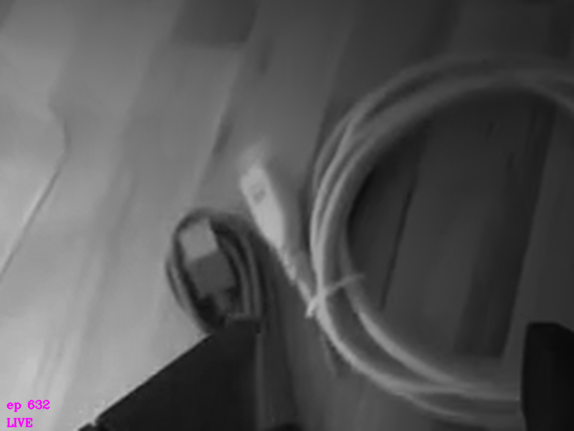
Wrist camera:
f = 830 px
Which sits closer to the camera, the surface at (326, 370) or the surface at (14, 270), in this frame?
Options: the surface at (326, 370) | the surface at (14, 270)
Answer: the surface at (326, 370)
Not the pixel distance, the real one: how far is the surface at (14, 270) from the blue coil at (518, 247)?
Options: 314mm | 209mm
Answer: 209mm
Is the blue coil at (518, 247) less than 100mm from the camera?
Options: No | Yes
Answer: No
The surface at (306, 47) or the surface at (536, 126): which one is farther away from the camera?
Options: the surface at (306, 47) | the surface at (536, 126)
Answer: the surface at (306, 47)
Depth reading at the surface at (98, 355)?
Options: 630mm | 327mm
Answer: 327mm
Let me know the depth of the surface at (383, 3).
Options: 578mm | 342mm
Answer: 342mm
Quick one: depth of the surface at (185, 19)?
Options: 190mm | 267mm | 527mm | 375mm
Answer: 375mm
